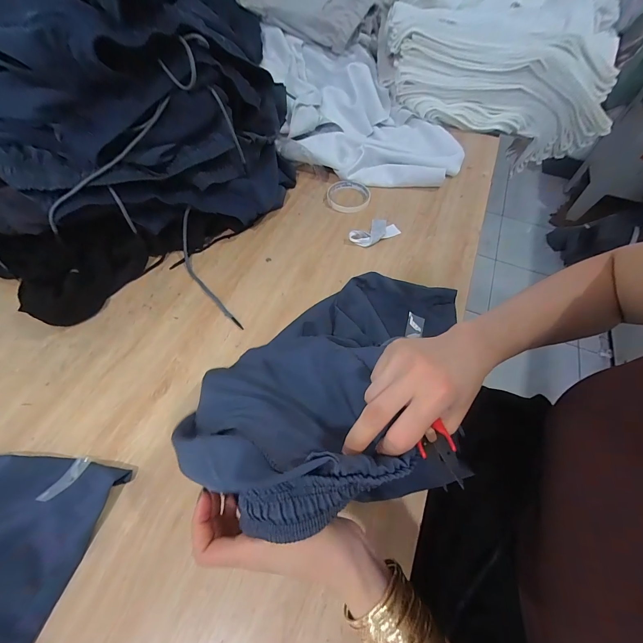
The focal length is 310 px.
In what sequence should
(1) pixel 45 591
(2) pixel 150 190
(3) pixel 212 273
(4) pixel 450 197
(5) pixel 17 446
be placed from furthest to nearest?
(4) pixel 450 197, (3) pixel 212 273, (2) pixel 150 190, (5) pixel 17 446, (1) pixel 45 591

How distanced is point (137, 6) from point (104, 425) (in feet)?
1.66

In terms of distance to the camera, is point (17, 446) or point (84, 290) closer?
point (17, 446)

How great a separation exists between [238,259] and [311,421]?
35.3 cm

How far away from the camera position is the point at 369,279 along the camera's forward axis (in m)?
0.49

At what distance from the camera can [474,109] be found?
29.82 inches

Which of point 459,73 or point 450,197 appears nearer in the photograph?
point 450,197

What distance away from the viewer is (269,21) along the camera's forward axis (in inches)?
28.30

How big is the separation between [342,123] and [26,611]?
898 millimetres

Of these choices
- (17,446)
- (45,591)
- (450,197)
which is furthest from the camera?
(450,197)

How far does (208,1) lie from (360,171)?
427 millimetres

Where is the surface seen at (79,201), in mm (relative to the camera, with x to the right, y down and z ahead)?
(-319, -158, 409)

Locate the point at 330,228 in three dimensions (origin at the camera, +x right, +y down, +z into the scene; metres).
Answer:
(0.017, -0.181, 0.606)

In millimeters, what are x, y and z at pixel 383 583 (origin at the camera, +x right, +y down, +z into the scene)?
(45, 188, 222)

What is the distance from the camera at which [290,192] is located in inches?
25.14

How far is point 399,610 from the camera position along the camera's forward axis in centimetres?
21.6

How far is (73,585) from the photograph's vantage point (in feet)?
1.00

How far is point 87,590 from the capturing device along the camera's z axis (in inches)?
11.98

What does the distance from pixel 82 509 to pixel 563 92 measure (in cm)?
114.6

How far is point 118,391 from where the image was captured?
41.3 centimetres

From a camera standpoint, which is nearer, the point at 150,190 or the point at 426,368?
the point at 426,368

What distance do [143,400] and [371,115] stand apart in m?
0.79

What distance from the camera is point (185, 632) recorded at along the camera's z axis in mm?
294
